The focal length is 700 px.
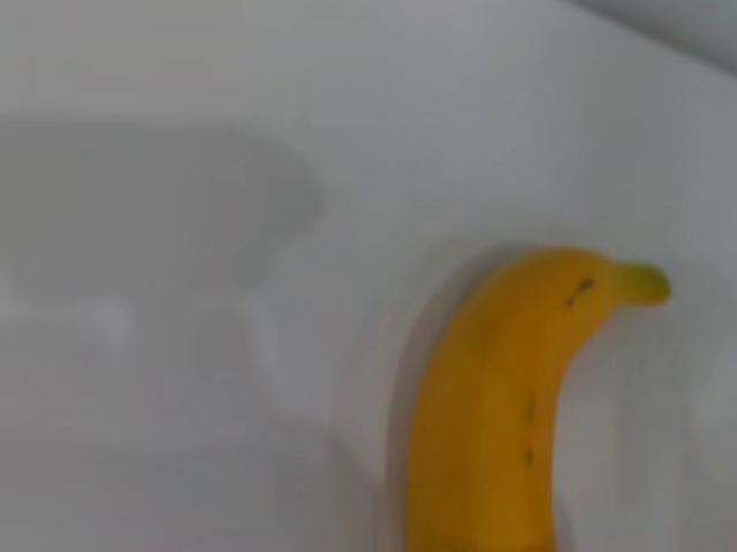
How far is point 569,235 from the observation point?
295 millimetres

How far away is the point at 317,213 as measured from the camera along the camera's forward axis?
0.787 feet

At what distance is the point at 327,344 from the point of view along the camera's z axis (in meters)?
0.231
